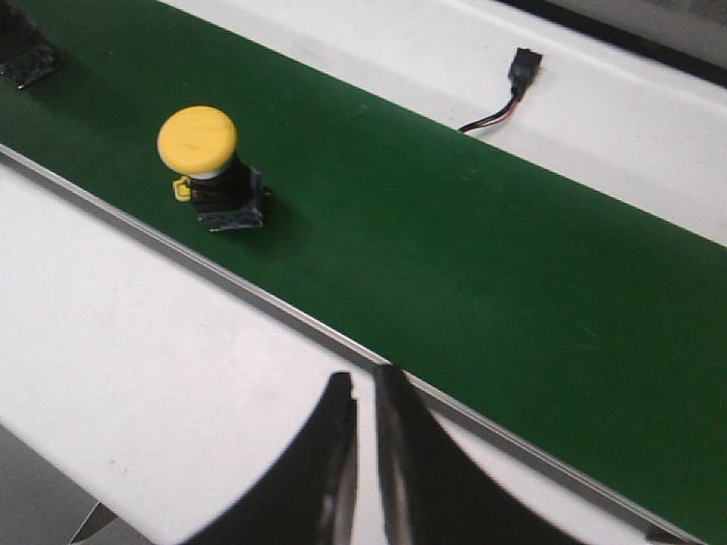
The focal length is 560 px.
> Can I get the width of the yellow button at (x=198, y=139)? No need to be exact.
37 millimeters
